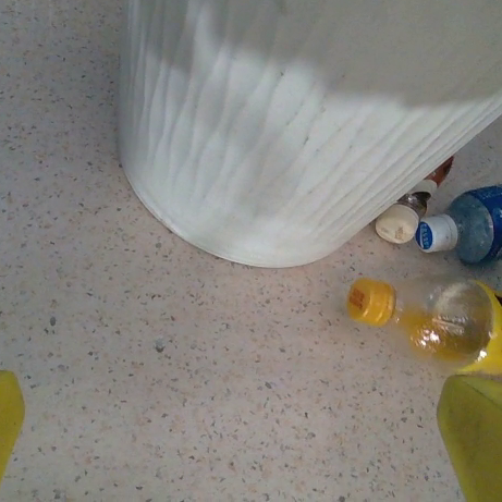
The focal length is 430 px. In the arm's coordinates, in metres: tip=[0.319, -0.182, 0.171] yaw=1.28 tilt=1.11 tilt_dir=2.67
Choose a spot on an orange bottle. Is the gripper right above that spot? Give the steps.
Orange bottle: at (463, 328)
Going straight down, the gripper lands at: (130, 473)
Gap right in the picture: about 0.187 m
Gap up in the picture: about 0.081 m
Picture right, in the arm's axes = (cos(yaw), sin(yaw)) = (cos(1.28), sin(1.28)) = (0.287, 0.958)
Picture up, in the arm's axes = (-sin(yaw), cos(yaw)) = (-0.958, 0.287)
Move = gap right * picture right + gap up * picture up = 0.187 * (0.287, 0.958) + 0.081 * (-0.958, 0.287) = (-0.024, 0.202) m
New position = tip + move = (0.319, -0.182) + (-0.024, 0.202) = (0.295, 0.020) m
Distance to move = sqrt((-0.024)^2 + 0.202^2) = 0.203 m
Lined up (within 0.02 m)? 0.203 >= 0.02, so no
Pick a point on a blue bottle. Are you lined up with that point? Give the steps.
Blue bottle: at (501, 221)
Going straight down, the gripper lands at: (130, 473)
Gap right in the picture: about 0.264 m
Gap up in the picture: about 0.182 m
Picture right, in the arm's axes = (cos(yaw), sin(yaw)) = (cos(1.28), sin(1.28)) = (0.287, 0.958)
Picture up, in the arm's axes = (-sin(yaw), cos(yaw)) = (-0.958, 0.287)
Move = gap right * picture right + gap up * picture up = 0.264 * (0.287, 0.958) + 0.182 * (-0.958, 0.287) = (-0.099, 0.305) m
New position = tip + move = (0.319, -0.182) + (-0.099, 0.305) = (0.220, 0.123) m
Distance to move = sqrt((-0.099)^2 + 0.305^2) = 0.321 m
Lined up (within 0.02 m)? 0.321 >= 0.02, so no
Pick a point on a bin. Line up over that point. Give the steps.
Bin: at (310, 121)
Going straight down, the gripper lands at: (130, 473)
Gap right in the picture: about 0.044 m
Gap up in the picture: about 0.126 m
Picture right, in the arm's axes = (cos(yaw), sin(yaw)) = (cos(1.28), sin(1.28)) = (0.287, 0.958)
Picture up, in the arm's axes = (-sin(yaw), cos(yaw)) = (-0.958, 0.287)
Move = gap right * picture right + gap up * picture up = 0.044 * (0.287, 0.958) + 0.126 * (-0.958, 0.287) = (-0.108, 0.078) m
New position = tip + move = (0.319, -0.182) + (-0.108, 0.078) = (0.211, -0.104) m
Distance to move = sqrt((-0.108)^2 + 0.078^2) = 0.133 m
Lined up to begin with (within 0.02 m)? 0.133 >= 0.02, so no
